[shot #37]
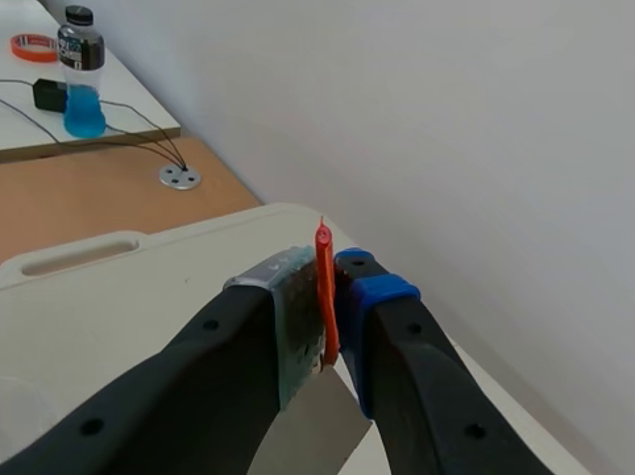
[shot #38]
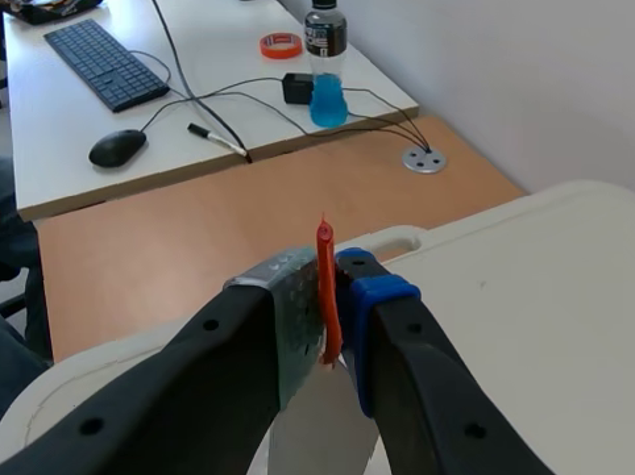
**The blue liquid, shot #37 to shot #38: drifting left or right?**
right

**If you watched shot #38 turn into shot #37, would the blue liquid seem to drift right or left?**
left

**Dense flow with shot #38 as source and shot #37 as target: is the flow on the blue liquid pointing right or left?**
left

